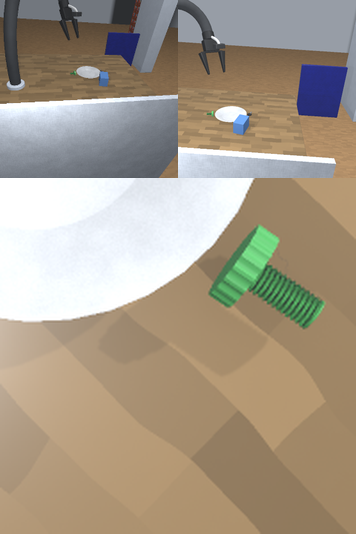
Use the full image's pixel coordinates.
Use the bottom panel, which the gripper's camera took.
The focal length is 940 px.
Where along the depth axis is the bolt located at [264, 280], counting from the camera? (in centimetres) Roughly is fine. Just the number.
33

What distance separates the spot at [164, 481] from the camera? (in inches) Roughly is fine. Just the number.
13

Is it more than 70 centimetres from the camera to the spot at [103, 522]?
No.

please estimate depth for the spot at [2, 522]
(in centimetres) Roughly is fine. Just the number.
32

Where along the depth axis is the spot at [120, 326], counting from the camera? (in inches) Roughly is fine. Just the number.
13

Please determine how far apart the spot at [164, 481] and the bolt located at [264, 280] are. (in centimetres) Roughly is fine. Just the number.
8

